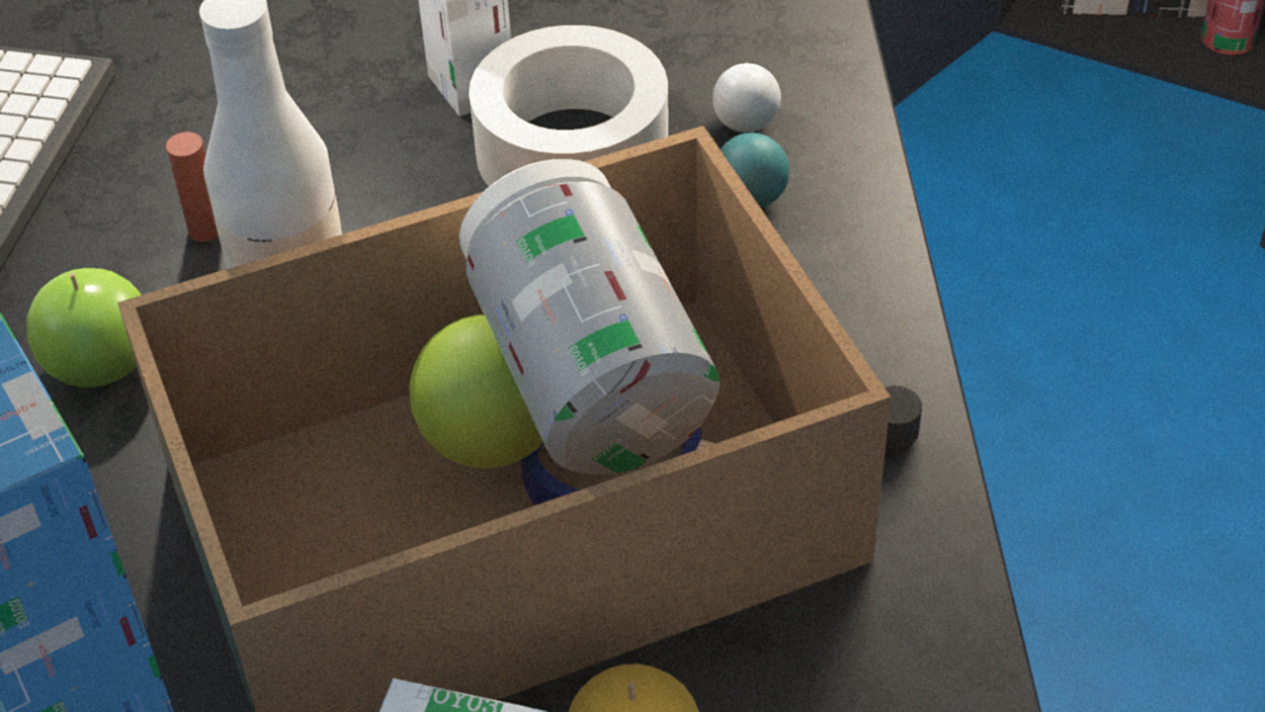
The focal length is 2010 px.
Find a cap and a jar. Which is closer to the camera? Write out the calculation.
Cap: pixel (902, 417), depth ~ 101.0 cm
Jar: pixel (586, 318), depth ~ 86.8 cm
Compare the depths: 86.8 < 101.0
Answer: jar
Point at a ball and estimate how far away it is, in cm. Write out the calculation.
Position in the image: (746, 98)
Opposite edges: (746, 64), (746, 132)
Apparent size = 132 - 64 = 68 px
True size ~ 3.9 cm
Distance from the camera = focal length * true size / apparent size = 2010 * 3.9 / 68 = 115.3 cm
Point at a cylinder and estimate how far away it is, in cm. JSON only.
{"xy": [192, 185], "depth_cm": 110.8}
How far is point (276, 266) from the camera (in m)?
0.954
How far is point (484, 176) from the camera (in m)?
1.164
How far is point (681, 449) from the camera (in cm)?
102.2
